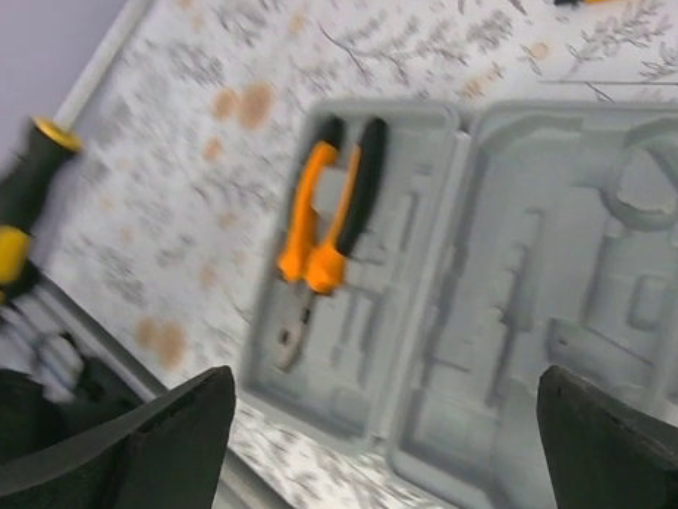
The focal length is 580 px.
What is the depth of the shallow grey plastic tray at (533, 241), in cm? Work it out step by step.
Actual span ≈ 20.3 cm
Edges: (436, 495), (549, 104)
Span in pixels = √((549 − 436)² + (495 − 104)²) = 407 px
Distance from the camera = focal length × actual span / span in pixels = 580 × 20.3 / 407 = 28.9 cm
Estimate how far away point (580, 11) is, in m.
0.295
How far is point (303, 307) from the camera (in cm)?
35.1
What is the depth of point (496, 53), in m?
0.321
